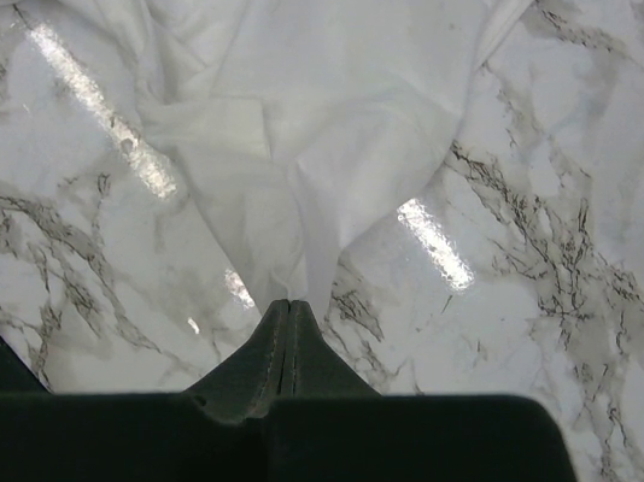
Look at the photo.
Give me the depth of the spot at pixel (x=188, y=383). A rough figure will do. Use a full sentence. The spot at pixel (x=188, y=383) lies at roughly 316 mm from the camera.
I want to know how far the spot at pixel (x=136, y=242) is from the camera. A rough figure will do. Use a full sentence. The estimated depth of the spot at pixel (x=136, y=242) from the camera is 300 mm.
How far into the scene is the spot at pixel (x=317, y=118), counting from the camera? A rough figure will do. Use a full sentence. The scene depth at the spot at pixel (x=317, y=118) is 272 mm.
Distance of the spot at pixel (x=509, y=313) from the lens? A rough figure will do. Use a full sentence. The spot at pixel (x=509, y=313) has a depth from the camera of 310 mm.
The spot at pixel (x=557, y=164) is how far from the camera? A rough figure will do. Use a full sentence. The spot at pixel (x=557, y=164) sits 294 mm from the camera.
Guess how far the spot at pixel (x=64, y=192) is from the lens. A rough figure will do. Use a full sentence. The spot at pixel (x=64, y=192) has a depth from the camera of 294 mm.
At what distance from the camera does the spot at pixel (x=369, y=374) appear? A rough figure will do. Use a full sentence. The depth of the spot at pixel (x=369, y=374) is 316 mm.
